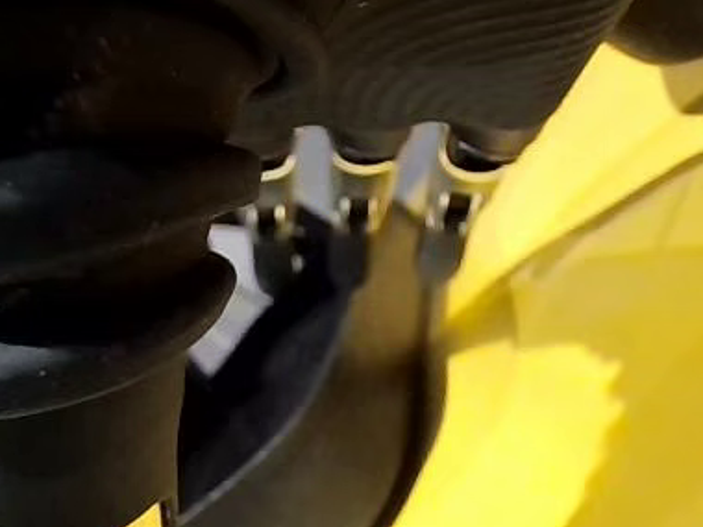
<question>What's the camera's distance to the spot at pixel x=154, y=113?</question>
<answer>Approximately 2.3 inches.</answer>
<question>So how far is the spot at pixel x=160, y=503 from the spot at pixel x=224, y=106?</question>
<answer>Approximately 2.4 inches.</answer>
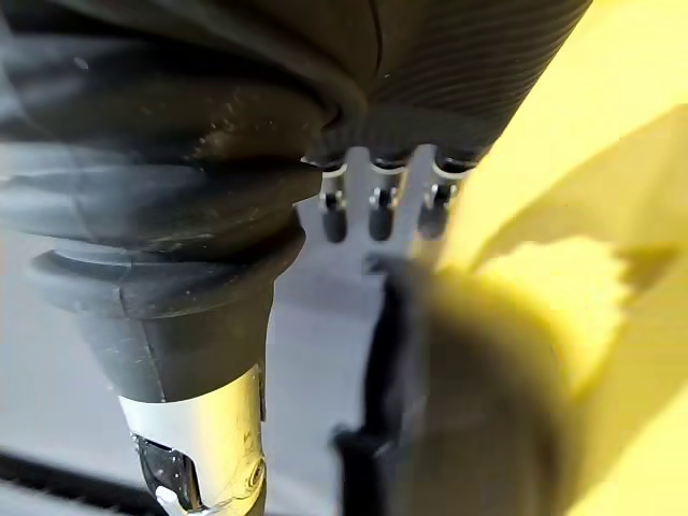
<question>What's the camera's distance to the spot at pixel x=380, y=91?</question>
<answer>Approximately 2.6 inches.</answer>
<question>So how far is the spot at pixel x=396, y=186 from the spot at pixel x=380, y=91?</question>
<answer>Approximately 4.0 inches.</answer>
